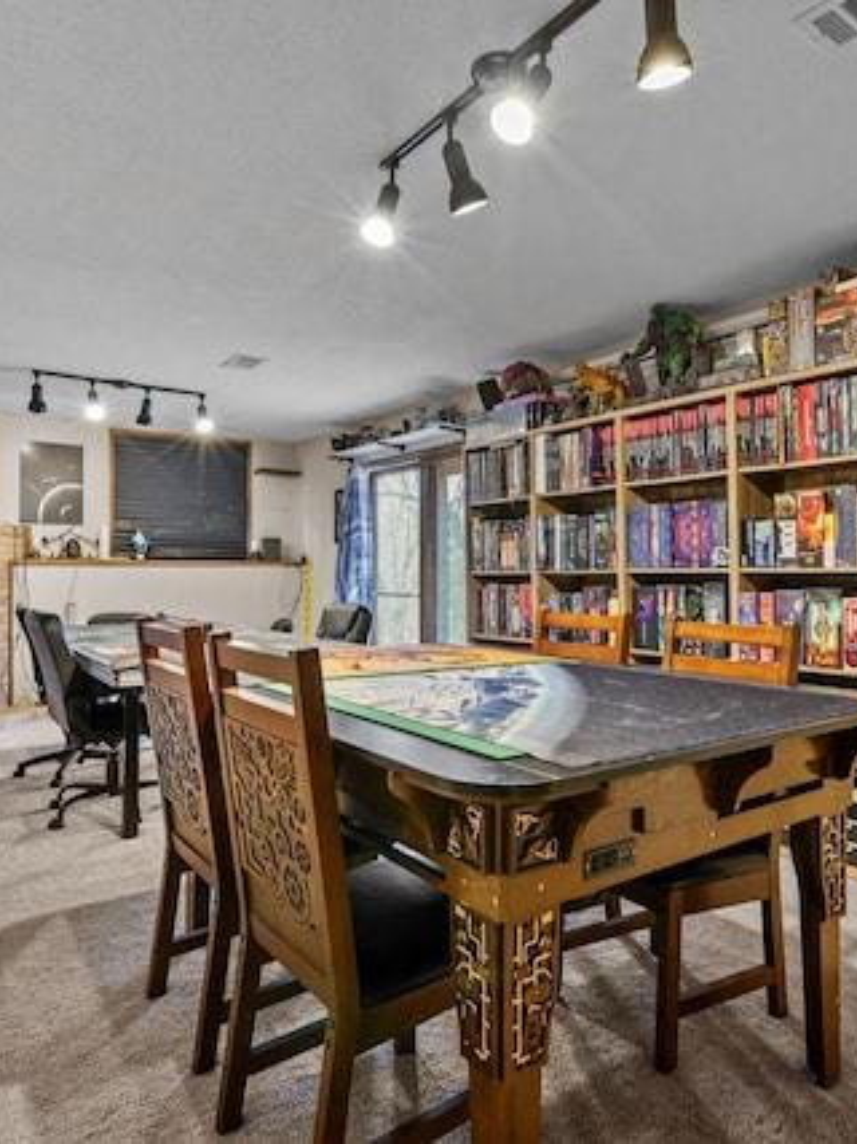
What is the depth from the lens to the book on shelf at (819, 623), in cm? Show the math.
Edge pixels: (824, 587), (820, 668)
Real size parallel to the image plane ≈ 30.9 cm
Size in pixels = sqrt((824 - 820)^2 + (668 - 587)^2) = 81 px
Focal length ≈ 780 px
Distance from the camera = focal length * real size / size in pixels = 780 * 30.9 / 81 = 297.6 cm
